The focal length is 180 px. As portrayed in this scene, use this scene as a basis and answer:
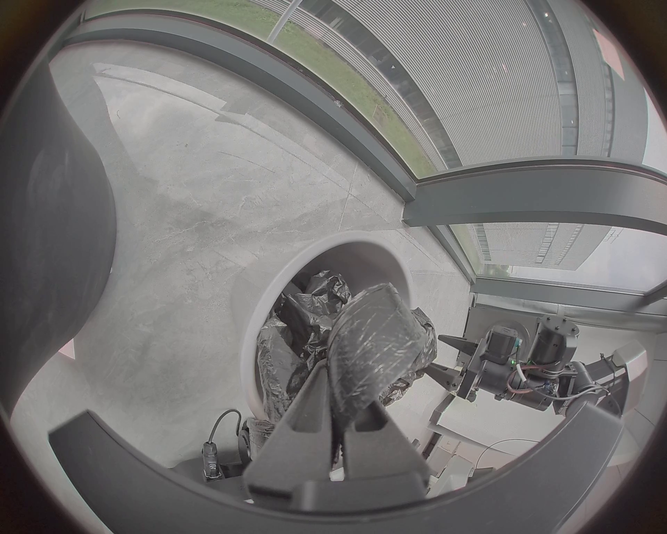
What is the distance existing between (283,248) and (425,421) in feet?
6.623

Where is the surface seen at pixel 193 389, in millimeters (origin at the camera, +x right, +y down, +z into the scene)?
(-267, 230, 249)

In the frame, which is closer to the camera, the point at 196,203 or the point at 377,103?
the point at 196,203

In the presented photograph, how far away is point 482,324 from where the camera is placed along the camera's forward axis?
1.422 meters

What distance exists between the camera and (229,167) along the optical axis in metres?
0.269

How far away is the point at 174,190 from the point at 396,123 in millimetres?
538

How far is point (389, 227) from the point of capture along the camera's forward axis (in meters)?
0.559

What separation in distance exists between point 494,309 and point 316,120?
202.0cm

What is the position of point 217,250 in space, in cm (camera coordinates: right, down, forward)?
(-19.8, -3.0, 27.7)

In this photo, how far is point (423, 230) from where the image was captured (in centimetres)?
71.1

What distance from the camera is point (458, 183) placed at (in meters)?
0.462

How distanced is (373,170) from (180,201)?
0.485 metres

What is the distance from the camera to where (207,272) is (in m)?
0.269

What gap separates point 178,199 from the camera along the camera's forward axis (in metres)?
0.226

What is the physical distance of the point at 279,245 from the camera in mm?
347

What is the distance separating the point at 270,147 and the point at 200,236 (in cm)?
21.9

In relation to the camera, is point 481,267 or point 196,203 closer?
point 196,203

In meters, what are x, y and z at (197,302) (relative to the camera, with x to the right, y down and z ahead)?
(-0.232, 0.058, 0.260)

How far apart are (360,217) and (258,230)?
27.1cm

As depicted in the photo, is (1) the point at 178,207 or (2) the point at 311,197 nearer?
(1) the point at 178,207

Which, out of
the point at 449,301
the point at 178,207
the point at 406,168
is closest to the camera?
the point at 178,207

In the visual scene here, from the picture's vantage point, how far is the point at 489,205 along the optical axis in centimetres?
38.1

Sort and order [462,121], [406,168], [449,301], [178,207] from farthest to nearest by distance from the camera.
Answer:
1. [449,301]
2. [406,168]
3. [462,121]
4. [178,207]
